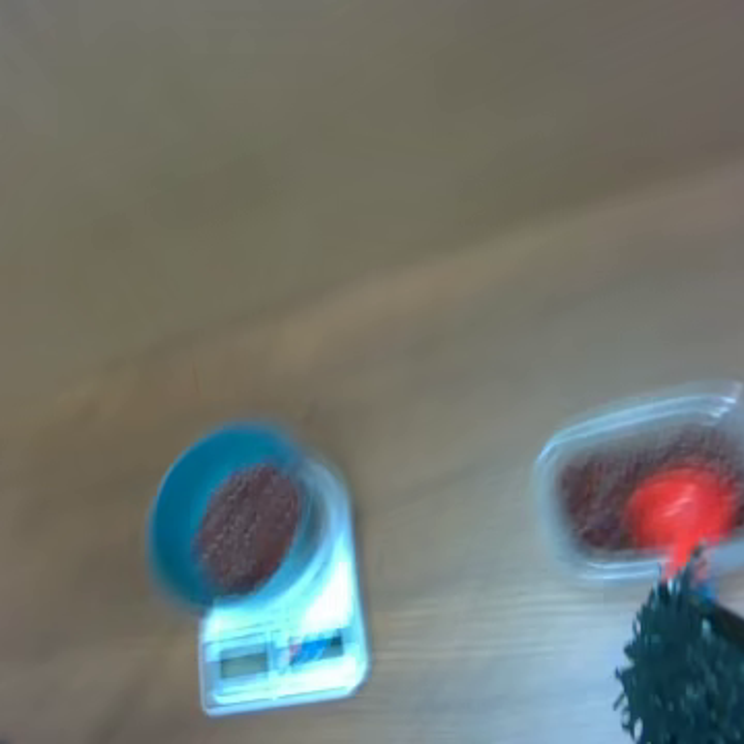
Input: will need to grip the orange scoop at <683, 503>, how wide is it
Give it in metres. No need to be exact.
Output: Approximately 0.08 m
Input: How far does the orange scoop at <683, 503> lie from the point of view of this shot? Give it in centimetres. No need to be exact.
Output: Approximately 48 cm
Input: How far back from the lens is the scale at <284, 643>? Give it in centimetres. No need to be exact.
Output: Approximately 60 cm
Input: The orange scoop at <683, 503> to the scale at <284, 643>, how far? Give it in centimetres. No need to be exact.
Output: Approximately 35 cm
